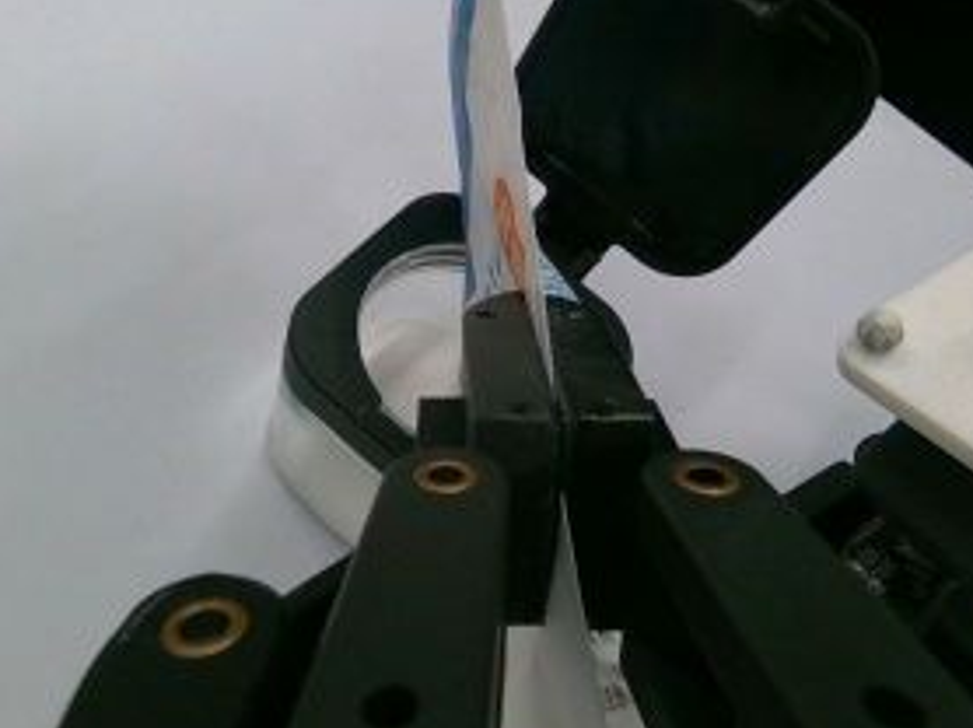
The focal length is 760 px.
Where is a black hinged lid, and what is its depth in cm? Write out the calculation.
Position in the image: (694, 85)
Edges: (543, 24), (790, 197)
Apparent size = √((790 - 543)² + (197 - 24)²) = 302 px
Actual size ≈ 7.2 cm
Depth = focal length · actual size / apparent size = 760 · 7.2 / 302 = 18.1 cm
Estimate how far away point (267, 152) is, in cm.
29.7
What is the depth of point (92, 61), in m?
0.293
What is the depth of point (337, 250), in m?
0.285
